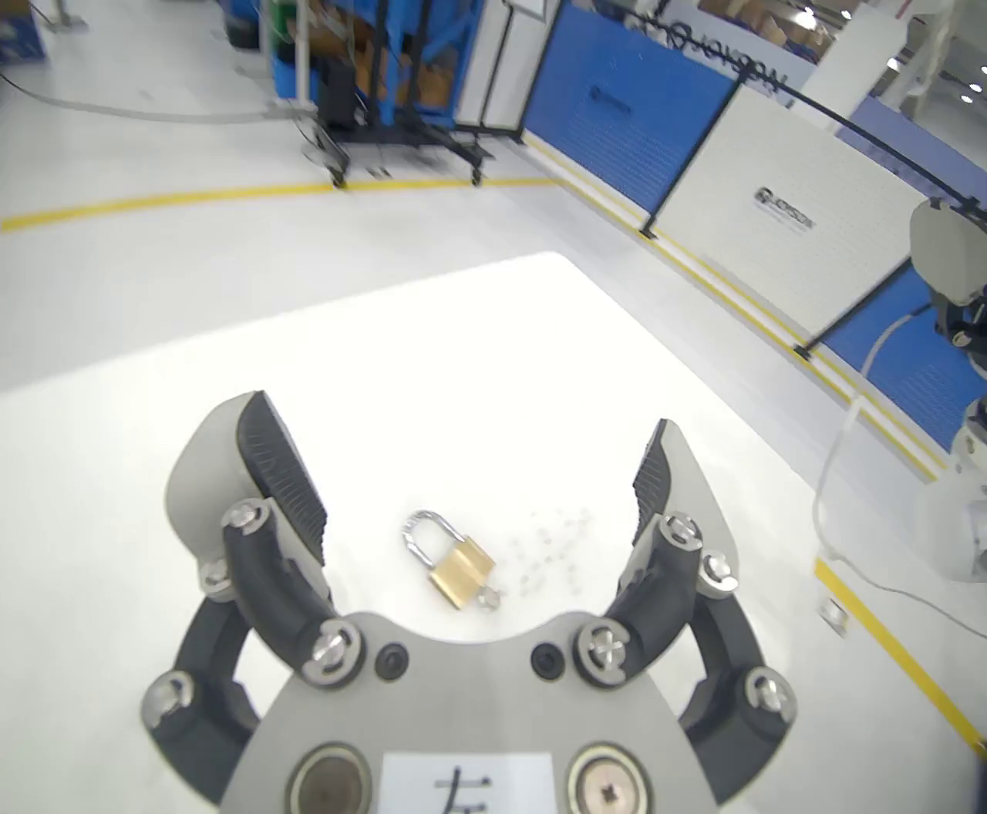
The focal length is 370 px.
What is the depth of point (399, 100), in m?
2.35
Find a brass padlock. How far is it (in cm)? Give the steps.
Position in the image: (464, 569)
Edges: (408, 518), (498, 607)
Apparent size = √((498 - 408)² + (607 - 518)²) = 127 px
Real size ≈ 9.8 cm
Depth = focal length × real size / apparent size = 370 × 9.8 / 127 = 28.6 cm
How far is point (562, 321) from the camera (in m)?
0.54
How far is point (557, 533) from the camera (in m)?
0.34
